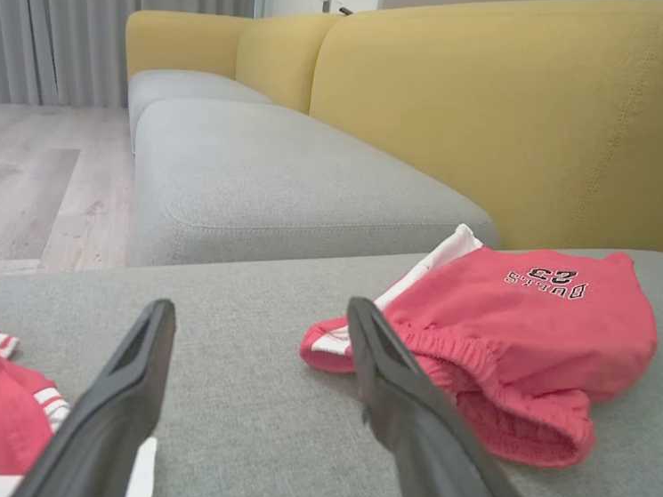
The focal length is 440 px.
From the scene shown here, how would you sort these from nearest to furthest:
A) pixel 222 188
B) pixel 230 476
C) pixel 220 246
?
pixel 230 476 < pixel 220 246 < pixel 222 188

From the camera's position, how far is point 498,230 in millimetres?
837

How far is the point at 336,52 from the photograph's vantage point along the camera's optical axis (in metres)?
1.430

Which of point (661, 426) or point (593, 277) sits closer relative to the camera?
point (661, 426)

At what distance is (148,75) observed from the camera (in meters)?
2.141

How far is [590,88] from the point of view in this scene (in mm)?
706

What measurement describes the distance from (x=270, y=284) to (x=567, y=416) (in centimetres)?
21.7

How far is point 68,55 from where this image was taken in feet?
9.434

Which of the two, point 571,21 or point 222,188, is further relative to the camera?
point 571,21

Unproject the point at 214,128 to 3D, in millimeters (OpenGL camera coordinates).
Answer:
(-262, 271, -970)

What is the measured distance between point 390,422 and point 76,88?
3.641 meters

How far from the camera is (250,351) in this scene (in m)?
0.259

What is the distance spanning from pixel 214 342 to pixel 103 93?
3.458 meters

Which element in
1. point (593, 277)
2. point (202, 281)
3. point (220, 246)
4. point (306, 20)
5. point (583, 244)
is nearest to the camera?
point (202, 281)

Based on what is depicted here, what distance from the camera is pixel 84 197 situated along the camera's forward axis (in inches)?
55.92

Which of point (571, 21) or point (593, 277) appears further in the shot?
point (571, 21)

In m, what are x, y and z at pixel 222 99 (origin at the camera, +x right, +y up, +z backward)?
(-0.393, 0.539, -1.558)

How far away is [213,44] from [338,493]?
109.14 inches

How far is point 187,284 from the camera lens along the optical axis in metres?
0.334

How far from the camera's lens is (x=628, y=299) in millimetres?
343

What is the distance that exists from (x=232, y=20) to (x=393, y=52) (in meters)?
1.833

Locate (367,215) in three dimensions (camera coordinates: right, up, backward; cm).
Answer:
(5.0, 4.7, -65.8)

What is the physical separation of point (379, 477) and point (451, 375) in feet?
0.189
